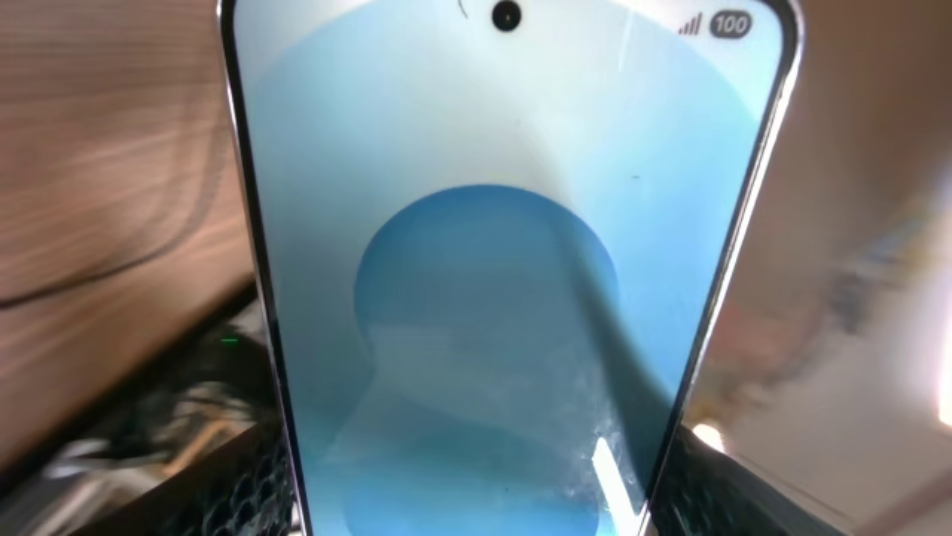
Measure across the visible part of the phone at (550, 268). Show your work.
Actual span ≈ 6.9 cm
Edges: (258, 268), (731, 268)
Span in pixels = 731 - 258 = 473 px
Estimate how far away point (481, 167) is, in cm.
6.3
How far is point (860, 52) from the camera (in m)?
0.685
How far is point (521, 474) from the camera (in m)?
0.090
